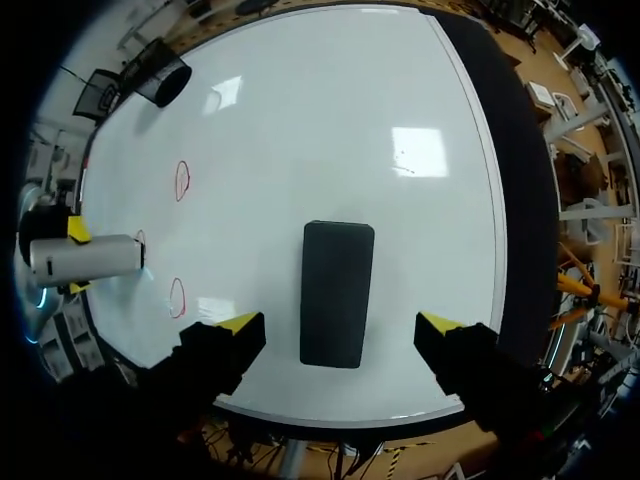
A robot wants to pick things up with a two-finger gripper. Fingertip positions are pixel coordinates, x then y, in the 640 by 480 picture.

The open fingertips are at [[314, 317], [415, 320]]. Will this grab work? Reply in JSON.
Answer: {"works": false, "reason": "finger_hits_object"}

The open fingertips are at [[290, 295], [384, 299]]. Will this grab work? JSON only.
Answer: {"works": true}

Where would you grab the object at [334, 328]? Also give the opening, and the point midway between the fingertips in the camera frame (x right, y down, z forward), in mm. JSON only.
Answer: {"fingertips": [[296, 287], [379, 294]], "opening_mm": 68, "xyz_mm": [3, 41, 166]}

